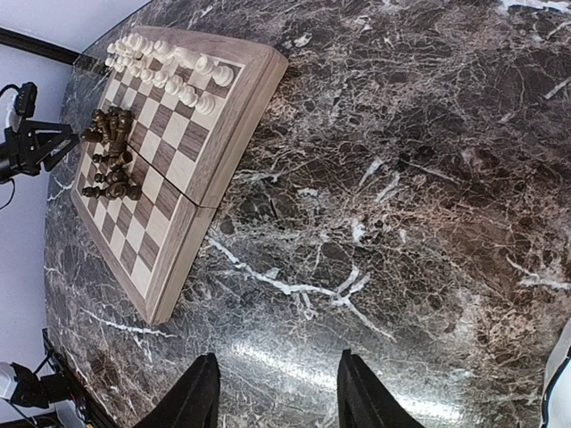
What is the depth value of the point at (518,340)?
13.6 centimeters

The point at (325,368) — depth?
20.5 centimeters

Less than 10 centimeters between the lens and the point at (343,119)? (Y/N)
N

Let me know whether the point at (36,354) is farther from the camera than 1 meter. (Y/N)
N

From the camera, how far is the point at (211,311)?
26.8 centimeters

